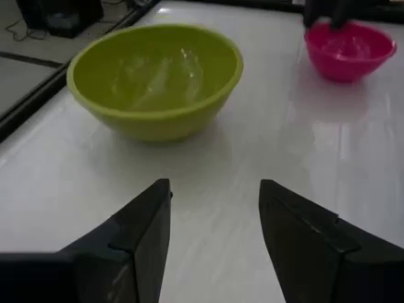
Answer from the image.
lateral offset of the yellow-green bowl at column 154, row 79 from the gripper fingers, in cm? left by 6.1 cm
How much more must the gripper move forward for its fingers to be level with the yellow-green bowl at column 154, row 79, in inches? approx. 11.6 in
